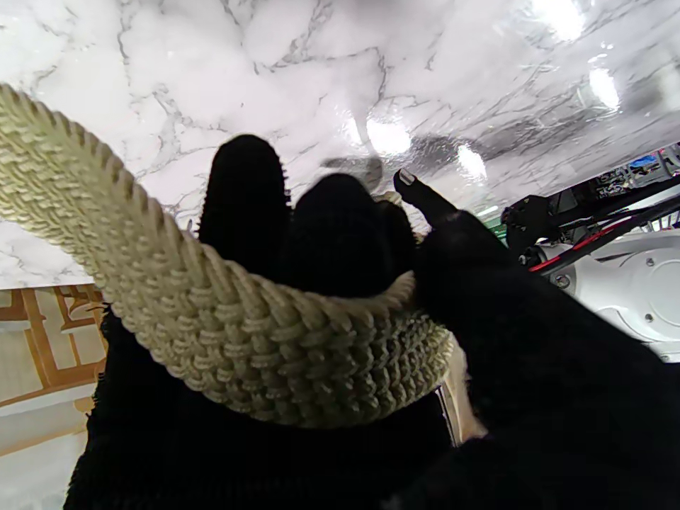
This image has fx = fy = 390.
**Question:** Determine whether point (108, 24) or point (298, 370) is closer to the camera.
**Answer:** point (298, 370)

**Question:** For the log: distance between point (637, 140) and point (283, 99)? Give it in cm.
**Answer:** 60.2

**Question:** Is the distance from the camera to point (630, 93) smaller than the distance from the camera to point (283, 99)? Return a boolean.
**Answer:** False

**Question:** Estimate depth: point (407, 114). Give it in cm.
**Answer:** 32.0

